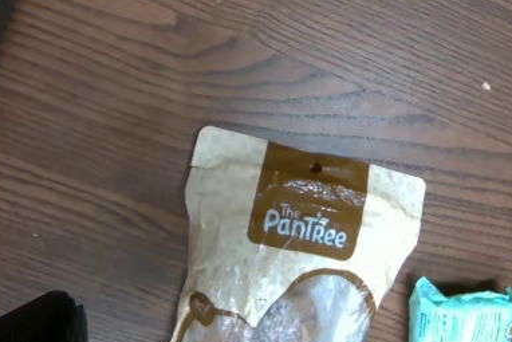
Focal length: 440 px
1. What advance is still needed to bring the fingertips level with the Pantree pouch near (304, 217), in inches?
~6.2 inches
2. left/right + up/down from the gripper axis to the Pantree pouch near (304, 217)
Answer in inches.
0.4 inches right, 3.0 inches down
